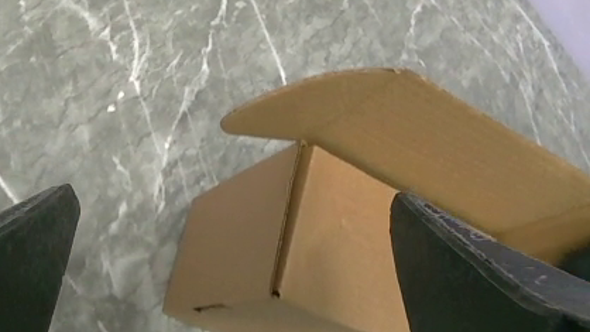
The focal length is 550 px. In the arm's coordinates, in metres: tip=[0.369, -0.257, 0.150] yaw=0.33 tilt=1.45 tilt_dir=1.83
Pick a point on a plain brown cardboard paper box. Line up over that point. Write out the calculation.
Plain brown cardboard paper box: at (284, 269)
Spot straight below the gripper: (94, 309)
Offset right in the picture ~ 0.037 m
Offset up in the picture ~ -0.003 m
Picture right, in the arm's axes = (cos(yaw), sin(yaw)) = (cos(0.33), sin(0.33)) = (0.946, 0.324)
Picture up, in the arm's axes = (-sin(yaw), cos(yaw)) = (-0.324, 0.946)
Move = offset right * picture right + offset up * picture up = 0.037 * (0.946, 0.324) + (-0.003) * (-0.324, 0.946) = (0.036, 0.009) m
Target = tip + move = (0.369, -0.257) + (0.036, 0.009) = (0.405, -0.248) m
Length of the move = sqrt(0.036**2 + 0.009**2) = 0.037 m
Lined up before the move (within 0.02 m)? 0.037 >= 0.02, so no
